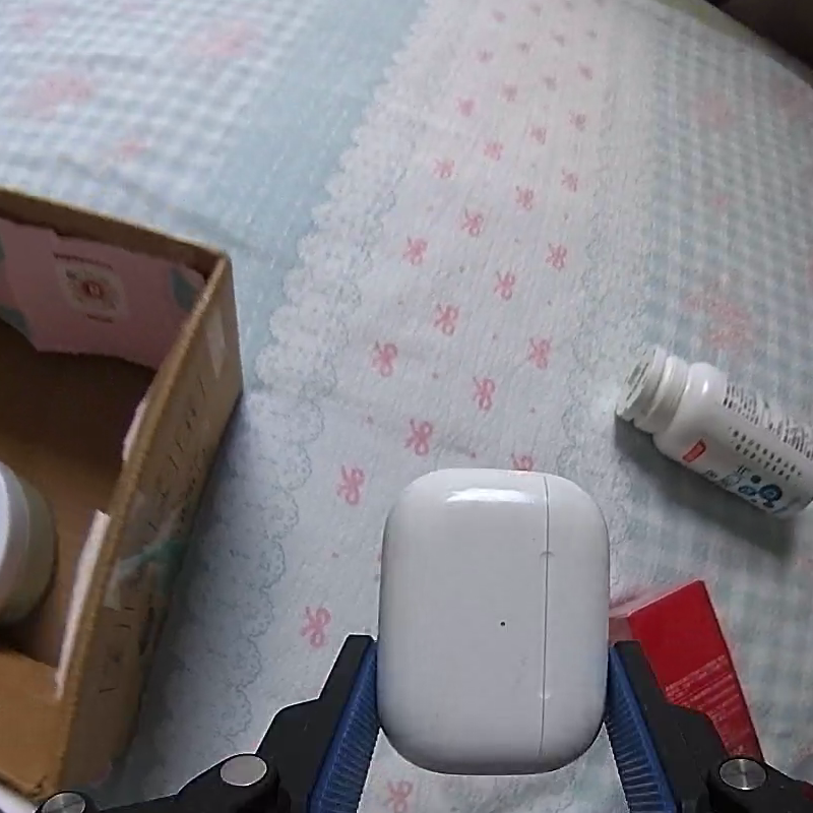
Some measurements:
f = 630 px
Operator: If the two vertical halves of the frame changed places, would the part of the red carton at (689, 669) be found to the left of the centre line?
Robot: Yes
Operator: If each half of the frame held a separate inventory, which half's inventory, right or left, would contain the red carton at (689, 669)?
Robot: Right
